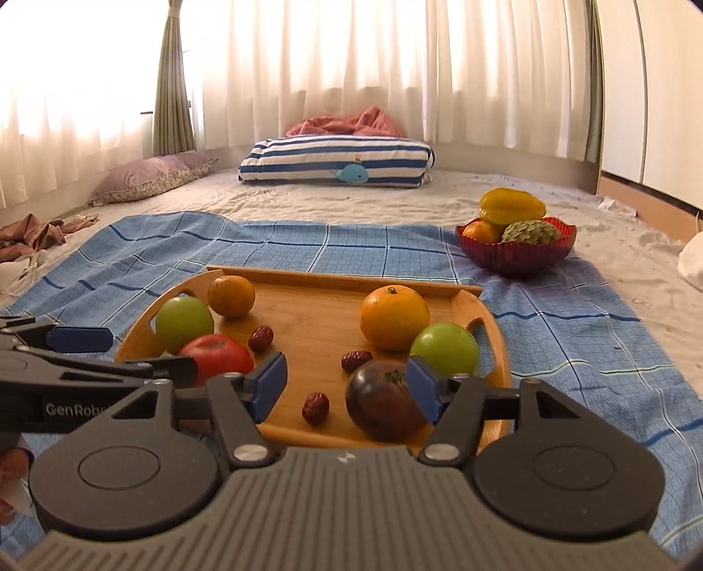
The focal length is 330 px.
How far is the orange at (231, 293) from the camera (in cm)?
36.1
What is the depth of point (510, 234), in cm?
46.3
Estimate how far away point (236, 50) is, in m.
1.39
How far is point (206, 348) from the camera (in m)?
0.25
